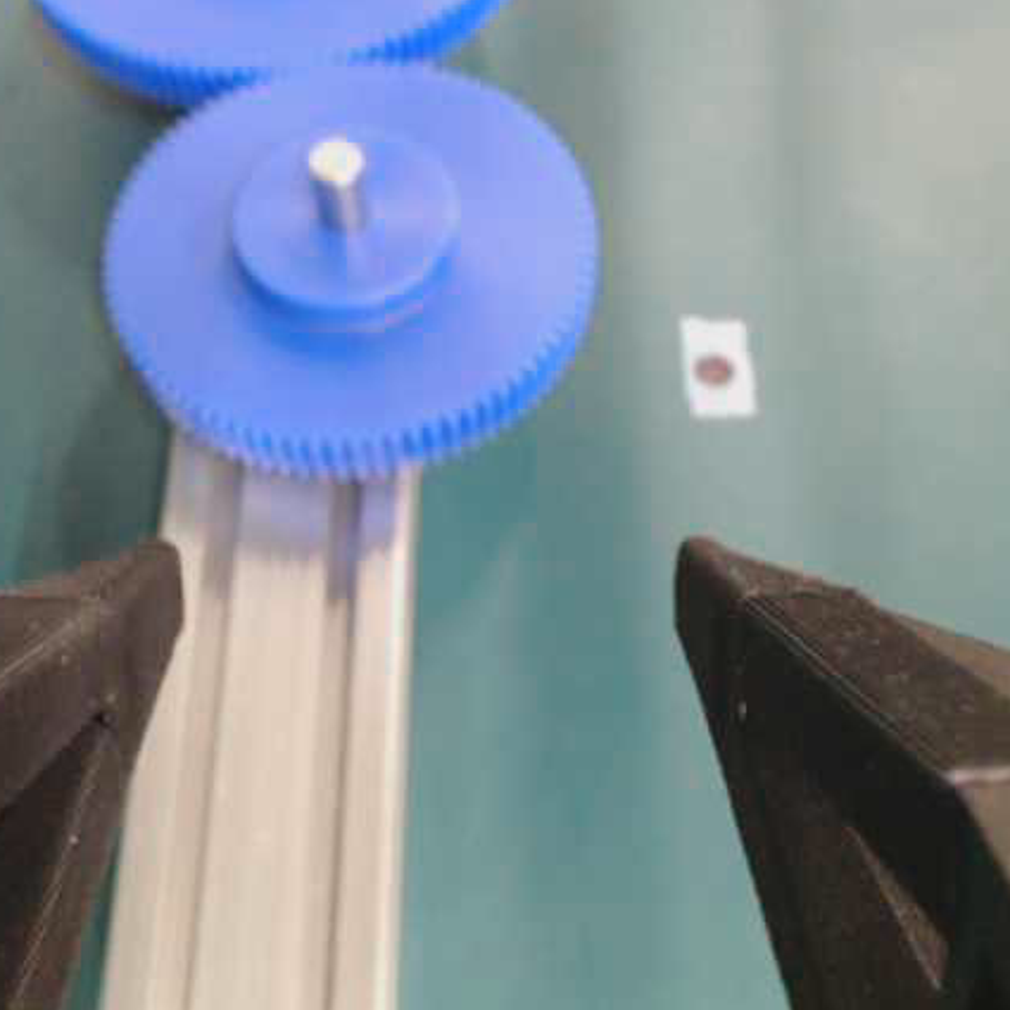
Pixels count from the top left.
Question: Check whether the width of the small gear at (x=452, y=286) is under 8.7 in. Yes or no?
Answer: Yes

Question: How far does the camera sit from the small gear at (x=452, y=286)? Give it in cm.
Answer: That's 36.5 cm.

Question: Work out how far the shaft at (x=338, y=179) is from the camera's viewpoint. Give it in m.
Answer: Around 0.348 m.

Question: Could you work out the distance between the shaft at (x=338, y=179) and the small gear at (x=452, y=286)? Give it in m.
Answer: That's roughly 0.038 m.

